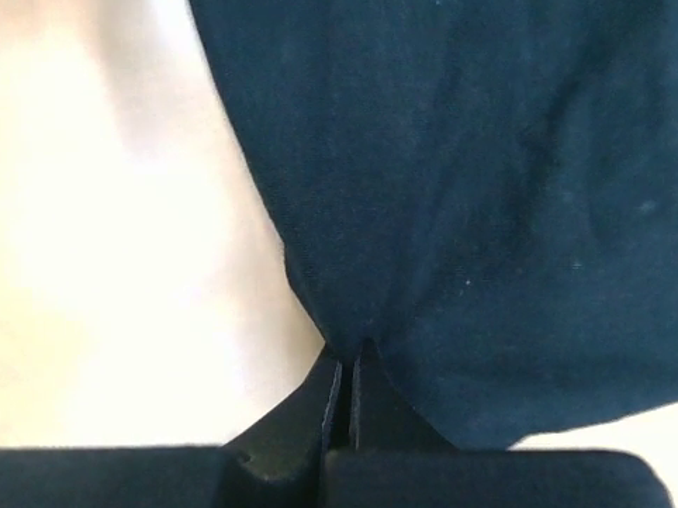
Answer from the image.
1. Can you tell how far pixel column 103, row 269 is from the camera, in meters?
0.157 m
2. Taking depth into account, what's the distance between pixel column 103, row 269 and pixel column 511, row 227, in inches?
4.6 in
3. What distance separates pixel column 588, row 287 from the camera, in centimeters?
16.2 cm
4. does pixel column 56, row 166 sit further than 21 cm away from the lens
no
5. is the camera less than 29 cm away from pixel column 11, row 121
yes
